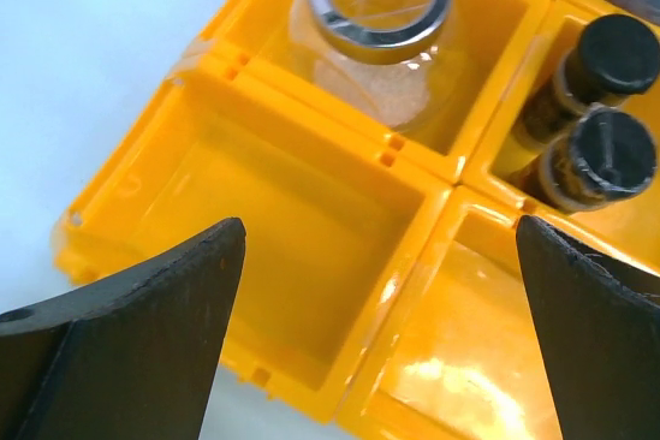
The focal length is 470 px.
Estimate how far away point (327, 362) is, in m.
0.271
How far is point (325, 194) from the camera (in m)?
0.297
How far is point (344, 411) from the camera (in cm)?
19.9
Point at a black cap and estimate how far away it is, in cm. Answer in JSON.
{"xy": [617, 57], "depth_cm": 21.6}
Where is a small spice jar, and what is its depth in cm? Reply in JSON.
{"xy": [599, 165], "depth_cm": 20.0}
